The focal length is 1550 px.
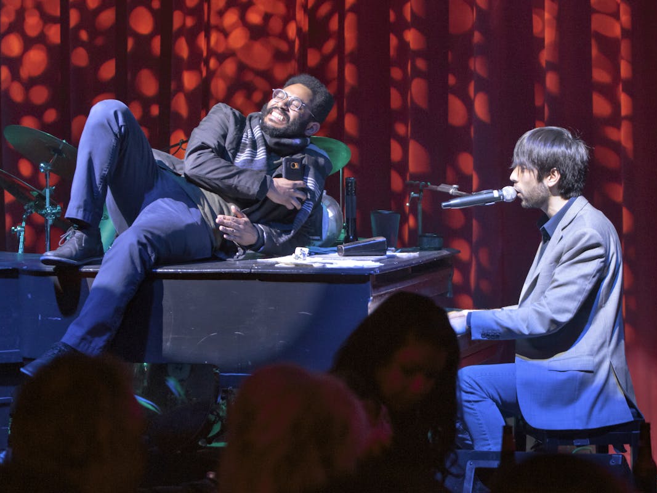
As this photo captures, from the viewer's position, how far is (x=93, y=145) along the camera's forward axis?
4.82 metres

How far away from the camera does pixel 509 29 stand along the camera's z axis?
22.1 feet

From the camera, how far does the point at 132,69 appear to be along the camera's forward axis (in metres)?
7.61

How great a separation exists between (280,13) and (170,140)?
84 centimetres

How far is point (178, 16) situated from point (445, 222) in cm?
169

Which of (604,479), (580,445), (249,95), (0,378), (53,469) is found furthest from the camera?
(249,95)

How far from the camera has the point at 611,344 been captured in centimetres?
407

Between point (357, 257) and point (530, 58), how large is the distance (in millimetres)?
2075

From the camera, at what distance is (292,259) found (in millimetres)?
4724

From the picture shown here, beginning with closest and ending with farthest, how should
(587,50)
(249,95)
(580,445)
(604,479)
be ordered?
(604,479) → (580,445) → (587,50) → (249,95)

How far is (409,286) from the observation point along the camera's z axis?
4.88 m

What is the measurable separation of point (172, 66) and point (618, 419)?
13.6 ft

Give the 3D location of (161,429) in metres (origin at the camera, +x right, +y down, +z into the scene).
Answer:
(-0.48, 0.53, 4.46)

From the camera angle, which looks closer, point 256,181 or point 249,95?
point 256,181

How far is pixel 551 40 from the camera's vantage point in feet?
21.2

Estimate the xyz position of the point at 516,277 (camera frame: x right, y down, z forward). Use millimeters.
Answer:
(817, 135, 6754)

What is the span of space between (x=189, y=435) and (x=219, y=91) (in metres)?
3.51

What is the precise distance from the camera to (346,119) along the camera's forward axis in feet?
24.1

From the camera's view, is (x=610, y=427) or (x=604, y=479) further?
(x=610, y=427)

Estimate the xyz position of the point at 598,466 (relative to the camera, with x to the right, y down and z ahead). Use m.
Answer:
(0.27, 0.22, 1.56)

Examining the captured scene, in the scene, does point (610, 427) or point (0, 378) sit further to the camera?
point (0, 378)

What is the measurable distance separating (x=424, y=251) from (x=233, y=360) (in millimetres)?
1678

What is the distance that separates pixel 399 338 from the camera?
110 inches
